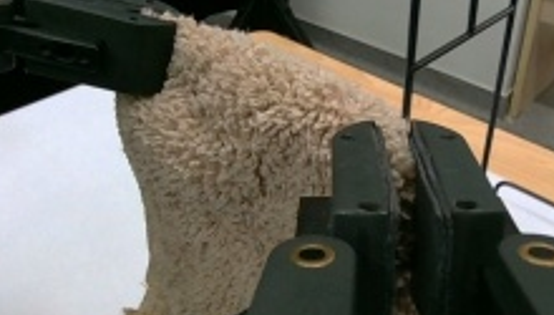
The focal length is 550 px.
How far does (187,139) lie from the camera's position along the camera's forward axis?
159 millimetres

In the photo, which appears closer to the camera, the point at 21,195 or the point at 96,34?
the point at 96,34

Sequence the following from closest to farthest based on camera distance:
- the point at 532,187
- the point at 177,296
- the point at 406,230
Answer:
the point at 406,230 → the point at 177,296 → the point at 532,187

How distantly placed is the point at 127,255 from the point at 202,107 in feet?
0.96

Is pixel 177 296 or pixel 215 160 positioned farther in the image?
pixel 177 296

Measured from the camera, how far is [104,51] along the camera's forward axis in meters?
0.16

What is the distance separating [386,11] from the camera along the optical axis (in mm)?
1740

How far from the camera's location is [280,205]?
0.449 feet

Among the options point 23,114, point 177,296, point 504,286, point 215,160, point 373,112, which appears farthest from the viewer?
point 23,114

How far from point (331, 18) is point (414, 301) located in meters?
1.93

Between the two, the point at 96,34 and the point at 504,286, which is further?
the point at 96,34

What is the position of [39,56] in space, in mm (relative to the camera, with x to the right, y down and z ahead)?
(-66, -29, 161)

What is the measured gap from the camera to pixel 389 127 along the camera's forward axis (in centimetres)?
11.1

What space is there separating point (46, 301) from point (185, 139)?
0.954ft

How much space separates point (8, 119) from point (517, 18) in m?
1.31

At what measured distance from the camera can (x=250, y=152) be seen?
0.14 m

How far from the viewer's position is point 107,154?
0.53 meters

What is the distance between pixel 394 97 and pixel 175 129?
0.48 meters

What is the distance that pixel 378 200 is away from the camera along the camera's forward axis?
0.08 meters

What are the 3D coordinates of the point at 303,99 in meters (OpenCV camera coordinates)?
(0.007, -0.014, 0.135)

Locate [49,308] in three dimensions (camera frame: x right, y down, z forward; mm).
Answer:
(-151, 101, 393)

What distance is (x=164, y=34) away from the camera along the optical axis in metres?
0.16
